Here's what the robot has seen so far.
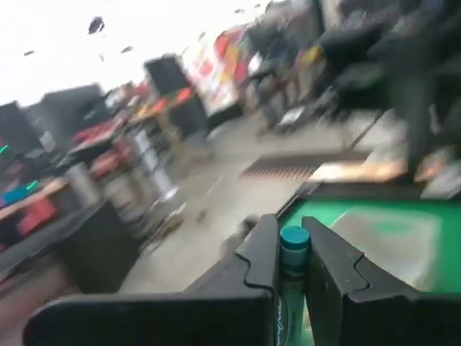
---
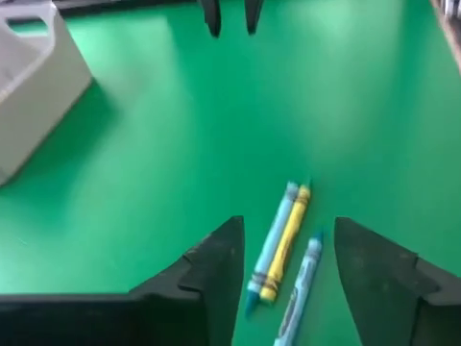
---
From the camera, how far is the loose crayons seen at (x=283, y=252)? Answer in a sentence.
The distance between the lens and the loose crayons seen at (x=283, y=252) is 0.19 m.
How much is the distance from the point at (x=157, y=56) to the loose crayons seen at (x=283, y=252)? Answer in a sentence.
The Euclidean distance from the point at (x=157, y=56) to the loose crayons seen at (x=283, y=252) measures 0.30 m.
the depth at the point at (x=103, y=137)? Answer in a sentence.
The distance between the lens and the point at (x=103, y=137) is 0.31 m.
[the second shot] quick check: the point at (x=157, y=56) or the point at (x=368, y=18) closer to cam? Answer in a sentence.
Weighing the point at (x=157, y=56) against the point at (x=368, y=18) for camera distance, the nearer is the point at (x=368, y=18).
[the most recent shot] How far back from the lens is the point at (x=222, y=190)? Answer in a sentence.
Along the camera's viewing axis, the point at (x=222, y=190) is 0.23 m out.
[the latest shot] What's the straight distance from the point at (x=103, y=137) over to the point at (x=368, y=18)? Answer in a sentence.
Taking depth into account, the point at (x=103, y=137) and the point at (x=368, y=18) are 0.31 m apart.
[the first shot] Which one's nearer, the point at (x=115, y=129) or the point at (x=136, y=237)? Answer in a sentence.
Of the point at (x=136, y=237) and the point at (x=115, y=129), the one nearer the lens is the point at (x=136, y=237).
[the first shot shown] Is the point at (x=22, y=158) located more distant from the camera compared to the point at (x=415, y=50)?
Yes
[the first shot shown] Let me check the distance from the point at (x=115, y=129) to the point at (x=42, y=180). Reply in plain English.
Straight-line distance, the point at (x=115, y=129) to the point at (x=42, y=180): 0.86 m.
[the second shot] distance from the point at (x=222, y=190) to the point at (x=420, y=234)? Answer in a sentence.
The distance from the point at (x=222, y=190) to the point at (x=420, y=234) is 0.14 m.
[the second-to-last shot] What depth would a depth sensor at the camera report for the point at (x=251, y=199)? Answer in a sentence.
Along the camera's viewing axis, the point at (x=251, y=199) is 2.94 m out.
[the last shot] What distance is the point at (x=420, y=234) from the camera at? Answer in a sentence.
The distance between the lens and the point at (x=420, y=234) is 0.18 m.
